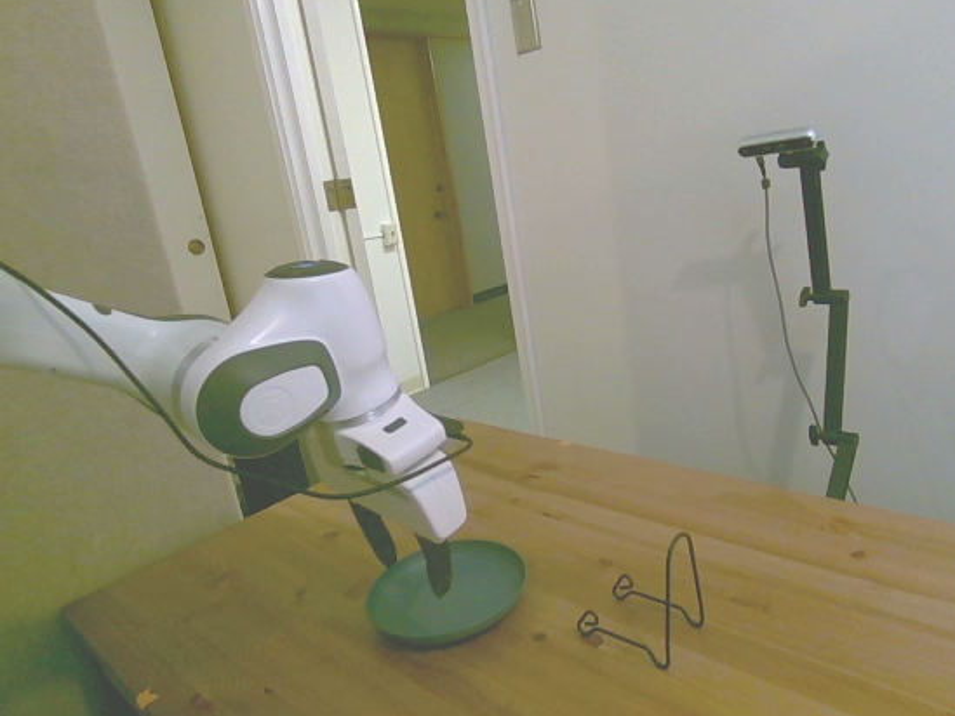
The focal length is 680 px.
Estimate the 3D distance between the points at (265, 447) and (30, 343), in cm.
17.8
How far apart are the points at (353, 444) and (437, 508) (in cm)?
9.1
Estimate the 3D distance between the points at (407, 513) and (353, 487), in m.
0.088
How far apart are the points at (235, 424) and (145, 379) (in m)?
0.124
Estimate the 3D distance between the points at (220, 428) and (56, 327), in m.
0.143
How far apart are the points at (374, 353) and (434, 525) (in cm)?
15.9
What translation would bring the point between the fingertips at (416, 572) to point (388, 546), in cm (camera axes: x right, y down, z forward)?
-3.4, -2.2, 1.7
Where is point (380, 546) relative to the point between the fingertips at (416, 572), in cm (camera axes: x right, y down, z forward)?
-4.1, -2.5, 0.8
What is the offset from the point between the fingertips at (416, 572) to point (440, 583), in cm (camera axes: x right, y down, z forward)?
3.3, -0.3, -4.1
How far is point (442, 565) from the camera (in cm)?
67.3
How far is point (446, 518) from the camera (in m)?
0.604
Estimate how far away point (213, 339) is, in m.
0.546
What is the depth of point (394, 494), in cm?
62.8
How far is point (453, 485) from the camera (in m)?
0.608
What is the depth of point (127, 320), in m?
0.552
